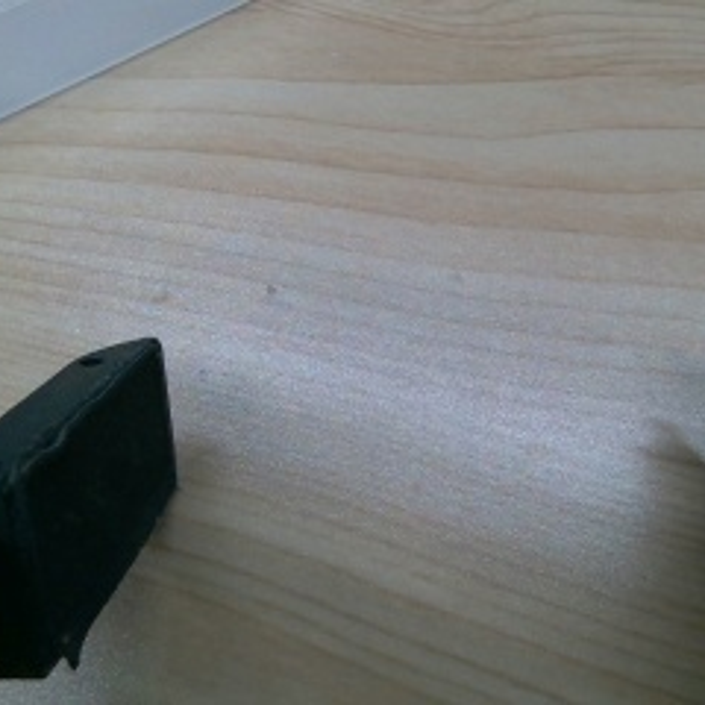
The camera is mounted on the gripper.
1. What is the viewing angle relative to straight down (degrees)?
26 degrees
